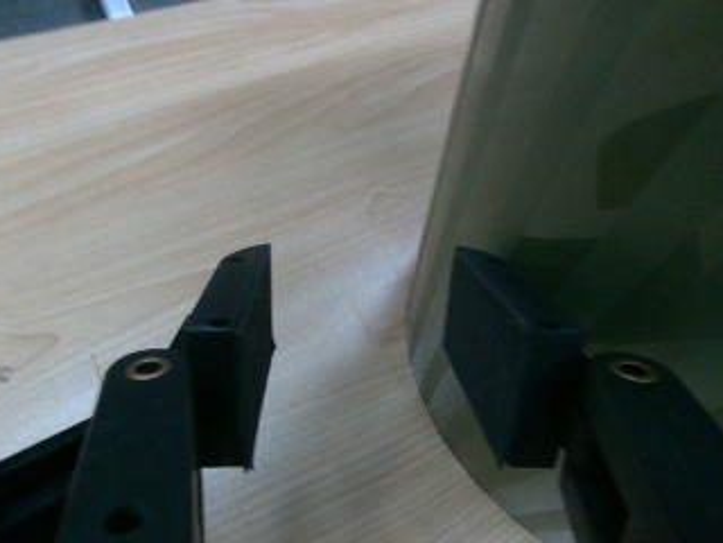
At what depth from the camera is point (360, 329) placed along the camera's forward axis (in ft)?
0.62

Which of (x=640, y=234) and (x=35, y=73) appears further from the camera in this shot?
(x=35, y=73)

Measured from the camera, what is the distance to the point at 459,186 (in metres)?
0.13

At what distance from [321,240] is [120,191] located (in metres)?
0.09

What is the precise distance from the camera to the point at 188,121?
239mm

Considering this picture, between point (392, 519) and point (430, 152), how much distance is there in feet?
0.55

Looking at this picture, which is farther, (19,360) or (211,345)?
(19,360)

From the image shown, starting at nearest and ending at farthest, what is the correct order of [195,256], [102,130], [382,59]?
[195,256]
[102,130]
[382,59]

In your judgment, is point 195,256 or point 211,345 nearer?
point 211,345

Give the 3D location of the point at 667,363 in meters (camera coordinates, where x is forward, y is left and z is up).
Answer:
(0.098, -0.058, -0.017)

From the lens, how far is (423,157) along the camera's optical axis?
0.808 feet

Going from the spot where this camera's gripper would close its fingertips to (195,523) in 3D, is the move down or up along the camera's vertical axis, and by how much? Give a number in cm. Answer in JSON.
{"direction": "down", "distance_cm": 1.8}

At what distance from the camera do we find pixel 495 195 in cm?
11.1

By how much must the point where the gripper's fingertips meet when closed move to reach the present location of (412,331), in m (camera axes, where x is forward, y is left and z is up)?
(0.069, -0.019, -0.014)

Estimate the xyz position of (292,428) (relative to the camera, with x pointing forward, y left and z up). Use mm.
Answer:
(166, 24, -54)

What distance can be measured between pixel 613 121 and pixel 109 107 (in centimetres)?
23.7

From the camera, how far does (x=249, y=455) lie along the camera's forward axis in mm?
82

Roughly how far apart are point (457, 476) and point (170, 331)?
113mm

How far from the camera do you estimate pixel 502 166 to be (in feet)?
0.34

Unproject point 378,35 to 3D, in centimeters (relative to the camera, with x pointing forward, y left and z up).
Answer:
(30.2, -1.0, 14.5)

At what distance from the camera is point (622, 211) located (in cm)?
8.9

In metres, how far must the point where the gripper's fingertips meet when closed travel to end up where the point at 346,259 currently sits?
0.09

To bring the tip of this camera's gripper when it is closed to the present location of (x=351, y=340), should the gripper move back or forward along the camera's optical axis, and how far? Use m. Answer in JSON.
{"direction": "forward", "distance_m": 0.073}

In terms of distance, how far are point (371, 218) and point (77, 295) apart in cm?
12.5

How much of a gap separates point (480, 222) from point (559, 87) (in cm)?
4.2

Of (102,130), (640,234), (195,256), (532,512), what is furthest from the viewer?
(102,130)

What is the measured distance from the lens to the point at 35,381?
160 mm
